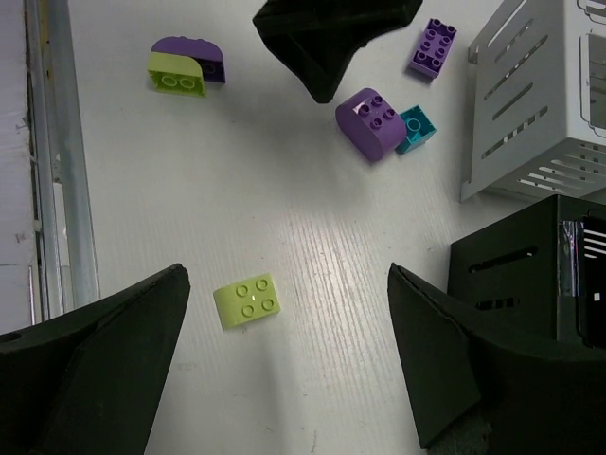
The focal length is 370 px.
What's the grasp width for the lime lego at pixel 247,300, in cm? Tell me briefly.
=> Probably around 3.2 cm.
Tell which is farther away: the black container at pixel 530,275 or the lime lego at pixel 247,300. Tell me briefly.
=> Looks like the lime lego.
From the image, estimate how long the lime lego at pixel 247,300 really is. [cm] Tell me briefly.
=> That's around 5.0 cm.
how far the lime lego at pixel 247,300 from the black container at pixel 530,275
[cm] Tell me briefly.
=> About 19.6 cm apart.
